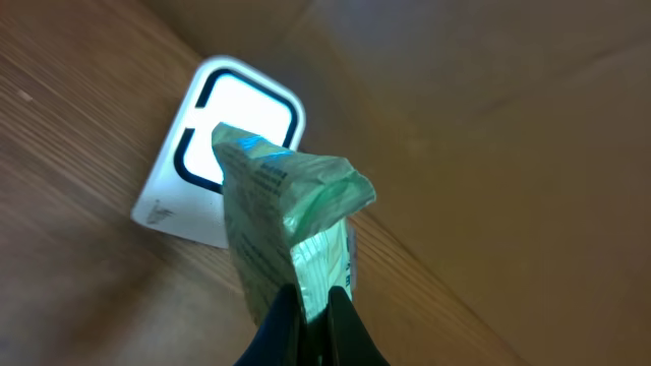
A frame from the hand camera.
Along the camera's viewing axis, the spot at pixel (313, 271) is 0.08 m out.
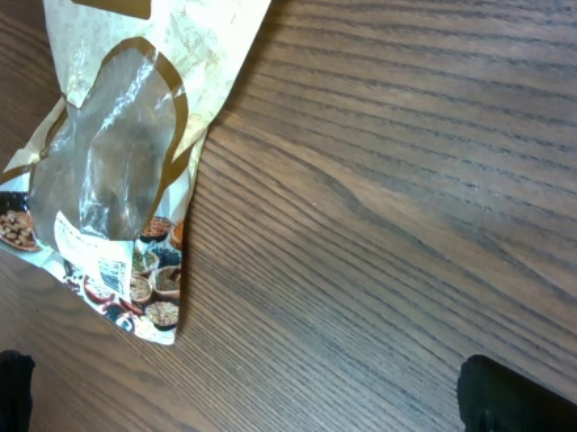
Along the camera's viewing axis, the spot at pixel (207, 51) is 0.17 m out.
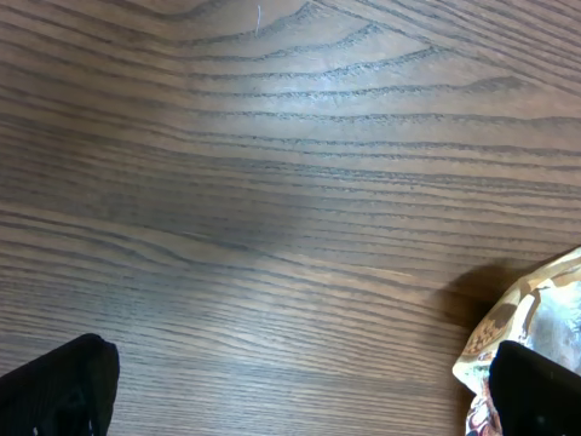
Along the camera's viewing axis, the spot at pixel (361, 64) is 0.19 m out.
